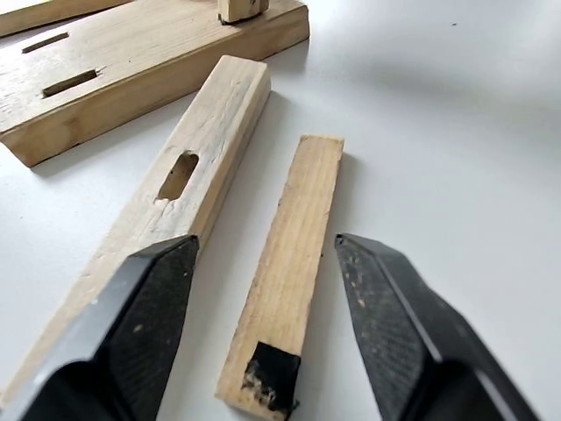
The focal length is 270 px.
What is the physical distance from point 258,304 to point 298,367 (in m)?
0.025

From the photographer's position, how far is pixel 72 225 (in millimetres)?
137

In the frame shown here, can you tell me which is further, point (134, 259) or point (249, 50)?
point (249, 50)

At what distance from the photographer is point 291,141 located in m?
0.162

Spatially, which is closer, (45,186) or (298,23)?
(45,186)

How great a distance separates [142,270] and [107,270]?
0.050 meters

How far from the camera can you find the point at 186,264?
8.8 cm

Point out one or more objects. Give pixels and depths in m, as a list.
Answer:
- loose crossbar [294, 210]: 0.121 m

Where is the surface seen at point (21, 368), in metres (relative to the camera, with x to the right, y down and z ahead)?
(-0.084, 0.048, 0.086)

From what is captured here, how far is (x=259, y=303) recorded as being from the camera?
0.100 m

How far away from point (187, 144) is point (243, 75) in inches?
2.57

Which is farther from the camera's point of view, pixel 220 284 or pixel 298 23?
pixel 298 23

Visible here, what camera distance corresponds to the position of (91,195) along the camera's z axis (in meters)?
0.148

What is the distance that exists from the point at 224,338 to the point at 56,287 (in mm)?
81

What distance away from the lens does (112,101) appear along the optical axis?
168 millimetres

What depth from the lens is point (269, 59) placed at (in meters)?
0.217

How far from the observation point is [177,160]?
134 mm

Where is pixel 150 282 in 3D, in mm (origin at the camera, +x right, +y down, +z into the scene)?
(-31, 14, 66)
